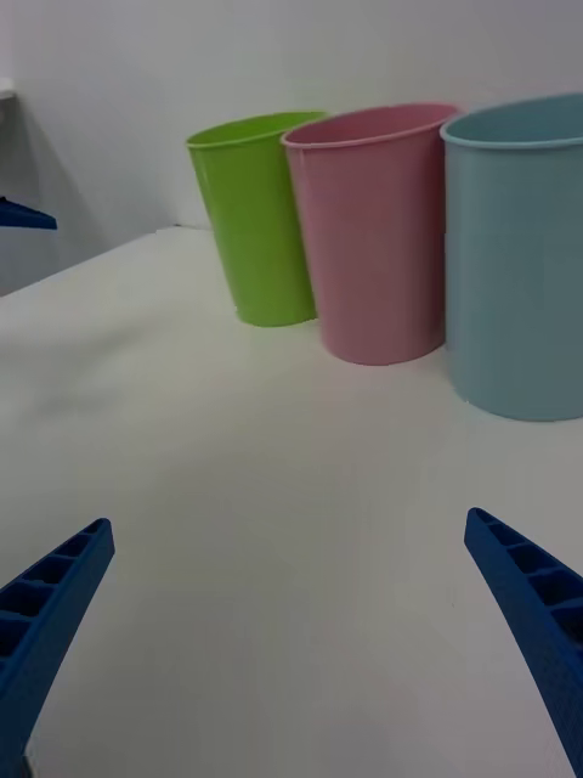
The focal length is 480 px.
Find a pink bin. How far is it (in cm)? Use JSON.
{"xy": [371, 209], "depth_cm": 41.0}
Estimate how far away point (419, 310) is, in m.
0.476
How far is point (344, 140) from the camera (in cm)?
50.6
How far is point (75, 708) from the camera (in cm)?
28.5
